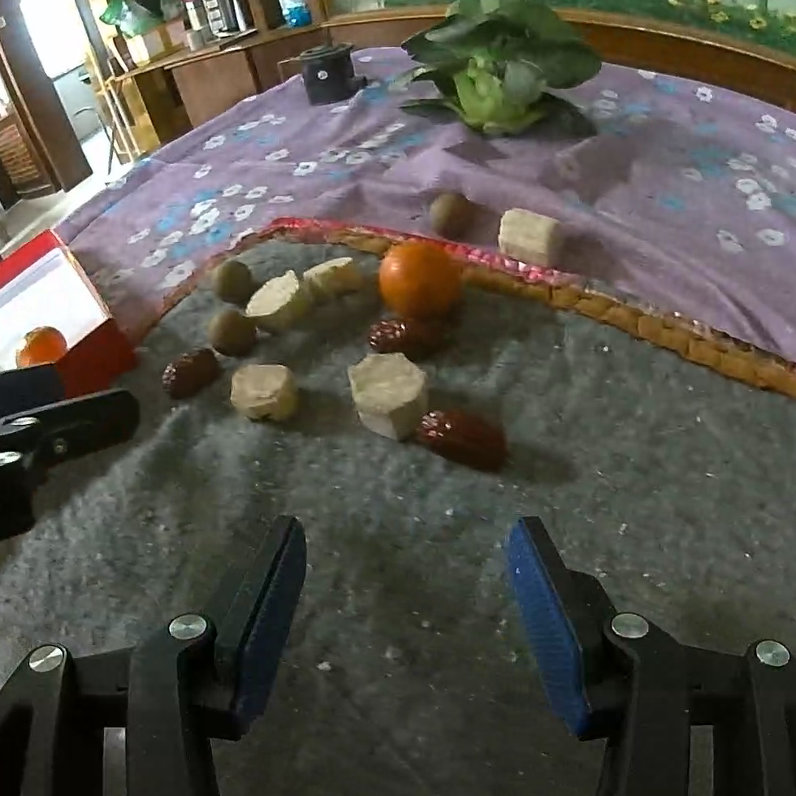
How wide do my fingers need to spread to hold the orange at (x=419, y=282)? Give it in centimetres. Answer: 3.5 cm.
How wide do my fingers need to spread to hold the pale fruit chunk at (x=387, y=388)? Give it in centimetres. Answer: 2.7 cm.
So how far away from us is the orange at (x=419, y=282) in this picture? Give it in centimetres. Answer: 20.3 cm.
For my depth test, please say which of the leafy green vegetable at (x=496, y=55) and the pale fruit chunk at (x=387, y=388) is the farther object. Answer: The leafy green vegetable.
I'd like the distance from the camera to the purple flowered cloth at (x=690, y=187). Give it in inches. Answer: 11.2 in.
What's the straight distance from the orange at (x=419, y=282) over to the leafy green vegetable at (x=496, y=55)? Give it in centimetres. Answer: 24.8 cm.
